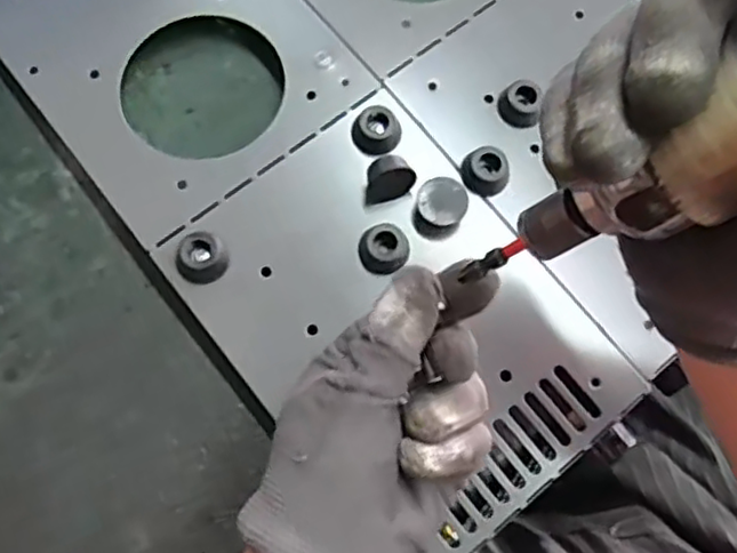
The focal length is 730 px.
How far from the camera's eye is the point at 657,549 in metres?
0.415

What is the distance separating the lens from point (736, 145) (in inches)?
6.53

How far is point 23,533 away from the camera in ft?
1.127

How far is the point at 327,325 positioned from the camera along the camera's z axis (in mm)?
357

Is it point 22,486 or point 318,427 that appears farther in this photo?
point 22,486

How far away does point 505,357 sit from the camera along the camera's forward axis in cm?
35.5

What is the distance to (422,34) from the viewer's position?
396mm

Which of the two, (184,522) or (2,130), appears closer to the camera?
(184,522)

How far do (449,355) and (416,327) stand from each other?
1.6 centimetres

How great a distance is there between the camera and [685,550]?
406 millimetres

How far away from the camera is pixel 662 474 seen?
18.64 inches

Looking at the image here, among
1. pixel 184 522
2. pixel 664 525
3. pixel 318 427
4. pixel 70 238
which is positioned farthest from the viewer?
pixel 664 525

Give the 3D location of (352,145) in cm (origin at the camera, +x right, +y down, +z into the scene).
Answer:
(-0.8, -6.8, 37.8)

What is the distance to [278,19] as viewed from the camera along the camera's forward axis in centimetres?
39.7

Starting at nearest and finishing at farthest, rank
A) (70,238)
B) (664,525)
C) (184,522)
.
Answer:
(184,522), (70,238), (664,525)

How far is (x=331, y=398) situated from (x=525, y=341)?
129mm

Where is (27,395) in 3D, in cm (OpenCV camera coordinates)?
(-16.4, 5.7, 35.9)

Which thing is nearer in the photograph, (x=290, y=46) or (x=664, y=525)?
(x=290, y=46)

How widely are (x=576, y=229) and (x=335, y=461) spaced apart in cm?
11.4

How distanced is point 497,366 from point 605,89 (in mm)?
200

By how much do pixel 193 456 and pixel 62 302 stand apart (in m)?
0.104

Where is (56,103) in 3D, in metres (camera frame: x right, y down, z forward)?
(-0.163, -0.091, 0.383)

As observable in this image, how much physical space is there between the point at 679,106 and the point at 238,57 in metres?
0.299
